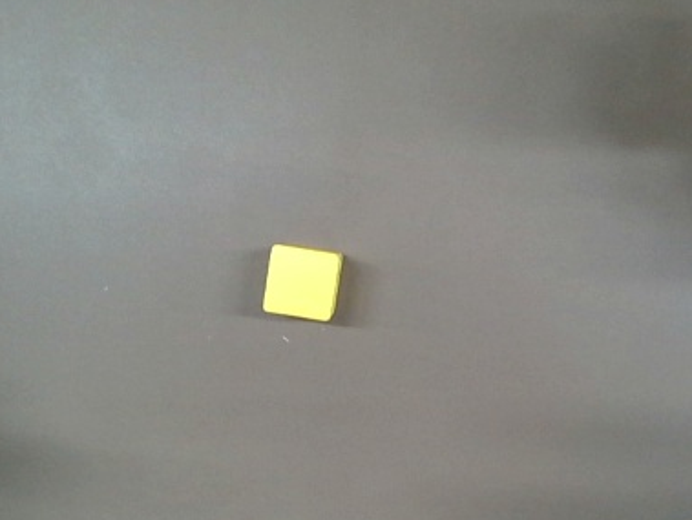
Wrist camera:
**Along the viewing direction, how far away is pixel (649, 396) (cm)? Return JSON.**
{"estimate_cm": 55.2}

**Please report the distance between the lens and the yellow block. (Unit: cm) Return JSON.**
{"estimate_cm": 51.6}

